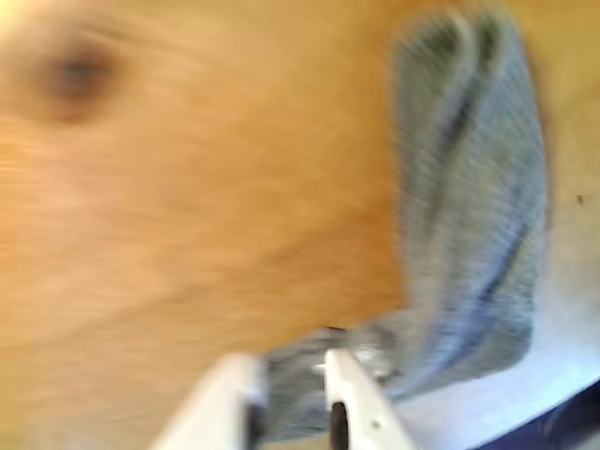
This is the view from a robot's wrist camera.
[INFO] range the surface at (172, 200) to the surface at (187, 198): 0.7 centimeters
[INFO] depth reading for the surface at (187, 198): 17.8 centimeters
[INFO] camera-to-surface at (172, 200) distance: 17.8 centimeters
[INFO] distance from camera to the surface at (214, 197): 17.8 centimeters
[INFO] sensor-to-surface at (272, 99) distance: 16.3 centimeters
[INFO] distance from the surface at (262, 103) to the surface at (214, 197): 4.5 centimeters
